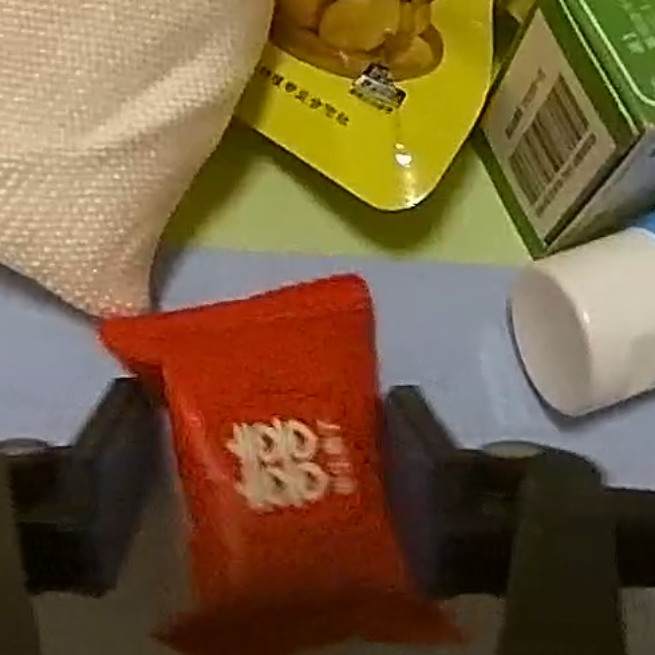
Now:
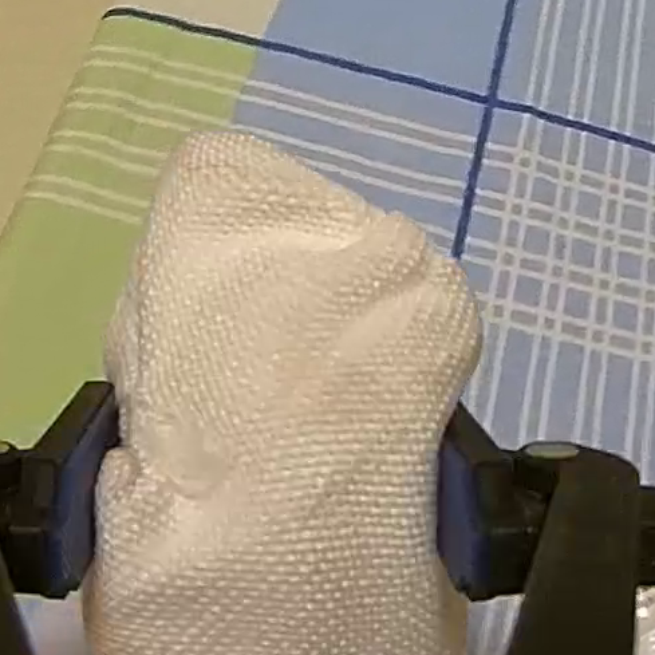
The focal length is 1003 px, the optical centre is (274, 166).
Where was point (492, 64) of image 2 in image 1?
out of view
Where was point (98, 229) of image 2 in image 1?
out of view
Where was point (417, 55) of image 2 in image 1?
out of view
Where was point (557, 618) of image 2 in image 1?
on the gripper
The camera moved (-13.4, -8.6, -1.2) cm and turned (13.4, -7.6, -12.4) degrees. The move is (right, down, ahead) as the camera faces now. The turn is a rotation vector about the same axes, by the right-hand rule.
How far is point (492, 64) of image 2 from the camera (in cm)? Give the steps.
Same point in image 1: out of view, so can't triangulate
Estimated depth ~ 31.7 cm
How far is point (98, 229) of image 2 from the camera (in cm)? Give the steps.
Same point in image 1: out of view, so can't triangulate
Estimated depth ~ 27.5 cm
